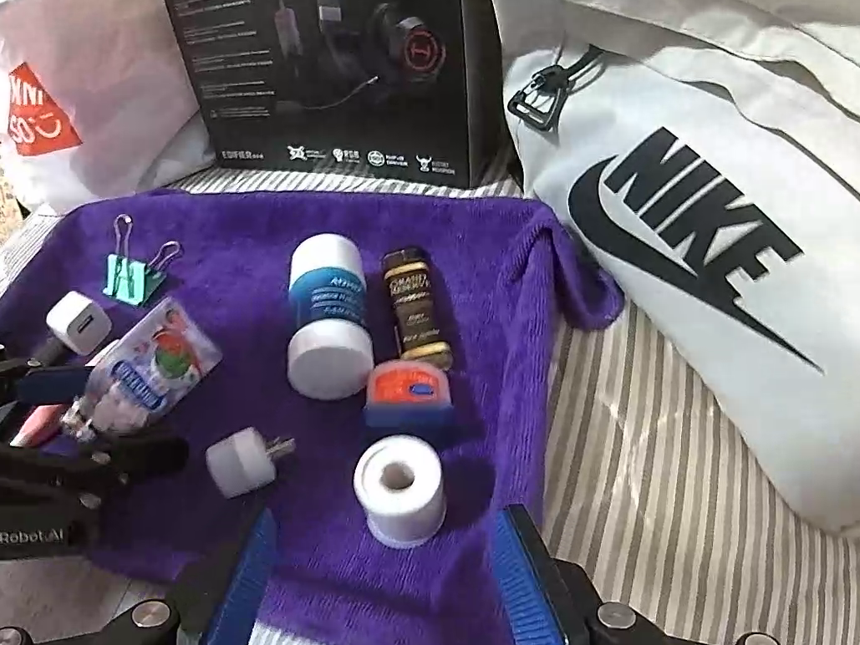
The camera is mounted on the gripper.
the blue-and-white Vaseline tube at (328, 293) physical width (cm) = 3.0
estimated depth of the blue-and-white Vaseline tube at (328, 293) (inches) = 8.7
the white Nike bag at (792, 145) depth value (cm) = 12.6
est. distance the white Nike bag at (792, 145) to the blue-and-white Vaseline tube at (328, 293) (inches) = 7.9
